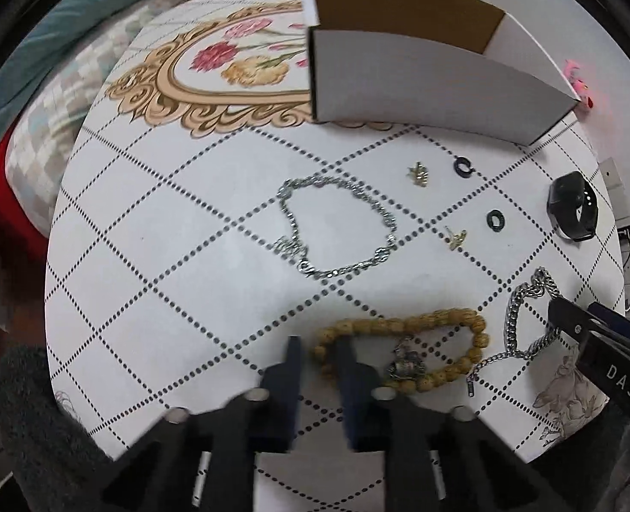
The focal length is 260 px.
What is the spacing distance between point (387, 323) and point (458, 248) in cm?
6.1

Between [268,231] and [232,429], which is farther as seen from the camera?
[268,231]

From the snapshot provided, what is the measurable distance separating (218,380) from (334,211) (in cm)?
11.2

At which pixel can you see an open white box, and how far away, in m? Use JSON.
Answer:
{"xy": [422, 87], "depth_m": 0.116}

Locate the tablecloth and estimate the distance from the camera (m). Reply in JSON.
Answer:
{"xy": [165, 262], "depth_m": 0.137}

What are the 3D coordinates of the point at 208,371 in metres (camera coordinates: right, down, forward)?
(-0.058, 0.062, 0.125)

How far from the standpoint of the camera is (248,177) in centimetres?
14.6

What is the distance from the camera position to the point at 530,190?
0.143m

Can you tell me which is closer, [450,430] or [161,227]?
[450,430]

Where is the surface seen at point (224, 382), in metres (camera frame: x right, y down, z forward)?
(-0.049, 0.068, 0.124)

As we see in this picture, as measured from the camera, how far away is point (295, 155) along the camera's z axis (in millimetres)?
148

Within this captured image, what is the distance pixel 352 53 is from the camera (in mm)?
96

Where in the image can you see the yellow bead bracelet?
(439, 321)

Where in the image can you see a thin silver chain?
[336,224]

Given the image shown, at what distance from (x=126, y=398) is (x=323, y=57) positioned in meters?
0.227

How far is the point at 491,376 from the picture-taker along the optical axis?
0.120m

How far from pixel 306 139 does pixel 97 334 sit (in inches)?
7.53

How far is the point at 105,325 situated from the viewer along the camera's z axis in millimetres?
130

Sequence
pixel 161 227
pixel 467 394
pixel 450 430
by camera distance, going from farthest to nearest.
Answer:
pixel 161 227 → pixel 467 394 → pixel 450 430

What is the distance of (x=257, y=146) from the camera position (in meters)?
0.150

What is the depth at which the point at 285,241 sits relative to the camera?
138 millimetres
